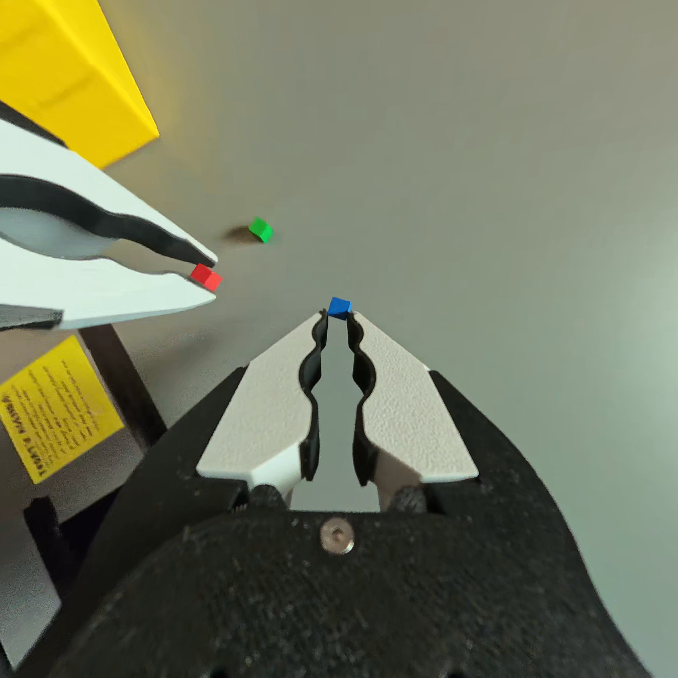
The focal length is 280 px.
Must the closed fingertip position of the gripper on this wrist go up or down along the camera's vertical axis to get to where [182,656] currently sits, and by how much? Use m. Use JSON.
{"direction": "down", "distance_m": 0.057}

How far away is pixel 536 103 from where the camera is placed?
0.609 ft

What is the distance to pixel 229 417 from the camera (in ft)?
0.252

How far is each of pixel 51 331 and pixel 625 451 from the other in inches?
15.46

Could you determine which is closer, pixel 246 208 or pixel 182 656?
pixel 182 656

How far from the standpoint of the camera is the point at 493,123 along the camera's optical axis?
188 millimetres

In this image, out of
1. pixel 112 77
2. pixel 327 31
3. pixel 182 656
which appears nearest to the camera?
pixel 182 656

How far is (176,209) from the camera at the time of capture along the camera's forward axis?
205 millimetres

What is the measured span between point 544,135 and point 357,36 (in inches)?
5.69

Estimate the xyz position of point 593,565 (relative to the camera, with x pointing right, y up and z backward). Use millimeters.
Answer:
(152, -135, -169)

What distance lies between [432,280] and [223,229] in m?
0.149

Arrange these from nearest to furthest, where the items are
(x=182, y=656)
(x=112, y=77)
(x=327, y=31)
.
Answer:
(x=182, y=656) → (x=112, y=77) → (x=327, y=31)

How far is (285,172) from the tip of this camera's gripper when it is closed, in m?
0.118

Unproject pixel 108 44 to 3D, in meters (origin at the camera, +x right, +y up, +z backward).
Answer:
(-0.152, 0.194, -0.187)

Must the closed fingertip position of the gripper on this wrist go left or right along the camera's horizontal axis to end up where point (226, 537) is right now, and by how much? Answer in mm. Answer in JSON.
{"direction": "left", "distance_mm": 20}

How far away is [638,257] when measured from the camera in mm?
176

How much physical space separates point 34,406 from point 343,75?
0.324 metres

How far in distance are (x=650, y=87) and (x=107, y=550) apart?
0.334 meters

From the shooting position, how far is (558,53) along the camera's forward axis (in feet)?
0.609

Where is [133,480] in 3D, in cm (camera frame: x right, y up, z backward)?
(-4.5, -3.1, -6.2)

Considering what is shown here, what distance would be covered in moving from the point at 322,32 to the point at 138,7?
0.143m

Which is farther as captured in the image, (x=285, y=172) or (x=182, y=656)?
(x=285, y=172)

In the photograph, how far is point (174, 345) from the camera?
0.659 ft

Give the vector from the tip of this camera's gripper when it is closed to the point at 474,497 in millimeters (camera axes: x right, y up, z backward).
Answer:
(28, -48, 93)

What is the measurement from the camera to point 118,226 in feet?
0.385

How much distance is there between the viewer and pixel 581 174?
181 millimetres

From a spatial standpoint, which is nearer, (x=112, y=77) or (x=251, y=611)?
(x=251, y=611)
